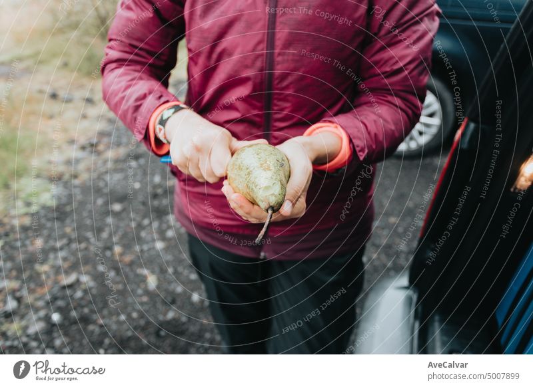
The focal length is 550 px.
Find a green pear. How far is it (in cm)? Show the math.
Position in the image: (260, 178)
Opposite edges: (252, 145), (260, 242)
Apparent size = sqrt((260 - 252)**2 + (242 - 145)**2) = 97 px
Real size ~ 11.1 cm
Depth = focal length * real size / apparent size = 550 * 11.1 / 97 = 62.9 cm
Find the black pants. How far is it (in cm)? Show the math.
Position in the image: (280, 300)
Opposite edges: (206, 288), (354, 311)
Apparent size = sqrt((354 - 206)**2 + (311 - 288)**2) = 150 px
Real size ~ 22.8 cm
Depth = focal length * real size / apparent size = 550 * 22.8 / 150 = 83.6 cm
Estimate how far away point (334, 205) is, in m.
0.77
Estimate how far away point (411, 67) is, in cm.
69.2
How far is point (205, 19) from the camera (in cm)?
68.2
